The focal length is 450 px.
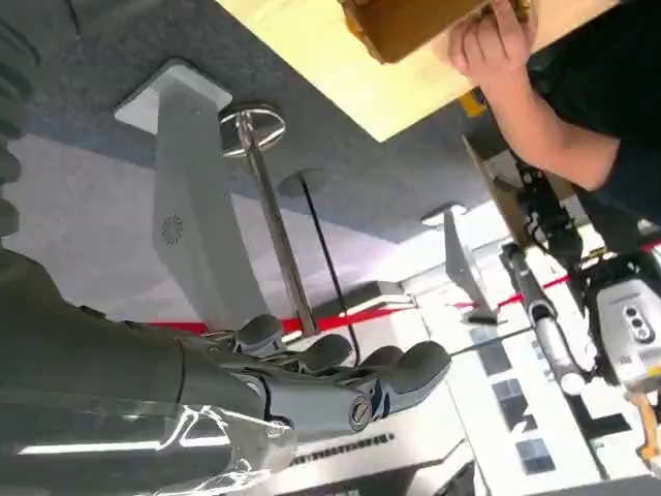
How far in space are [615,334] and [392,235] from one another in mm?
2309

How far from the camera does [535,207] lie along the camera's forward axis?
6.139ft

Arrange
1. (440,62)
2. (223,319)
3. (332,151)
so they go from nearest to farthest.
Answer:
(440,62) → (223,319) → (332,151)

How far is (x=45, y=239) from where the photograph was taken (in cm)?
208.9

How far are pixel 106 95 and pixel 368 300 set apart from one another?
13.889ft

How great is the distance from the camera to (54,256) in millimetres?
2270

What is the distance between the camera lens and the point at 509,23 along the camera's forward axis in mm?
491

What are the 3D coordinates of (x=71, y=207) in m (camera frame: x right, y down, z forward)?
(-1.145, -0.181, 1.929)

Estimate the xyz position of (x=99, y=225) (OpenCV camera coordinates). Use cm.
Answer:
(-112.9, -10.9, 213.9)

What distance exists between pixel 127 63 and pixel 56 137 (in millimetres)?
422

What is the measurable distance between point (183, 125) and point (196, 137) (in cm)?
5.8

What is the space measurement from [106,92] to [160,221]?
0.468m

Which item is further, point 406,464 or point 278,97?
point 406,464

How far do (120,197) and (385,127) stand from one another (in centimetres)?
165.6

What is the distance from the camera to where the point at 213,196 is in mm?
1391

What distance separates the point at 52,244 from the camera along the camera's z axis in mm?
2147

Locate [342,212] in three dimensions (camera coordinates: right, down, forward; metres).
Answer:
(0.077, -0.241, 3.031)

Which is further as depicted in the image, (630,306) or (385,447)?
(385,447)

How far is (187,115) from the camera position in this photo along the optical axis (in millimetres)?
1452

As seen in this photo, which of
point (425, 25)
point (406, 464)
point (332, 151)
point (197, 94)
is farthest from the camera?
point (406, 464)

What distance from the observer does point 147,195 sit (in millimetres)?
2042

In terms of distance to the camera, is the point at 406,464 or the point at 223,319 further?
the point at 406,464

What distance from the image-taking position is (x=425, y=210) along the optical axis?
354.2 cm
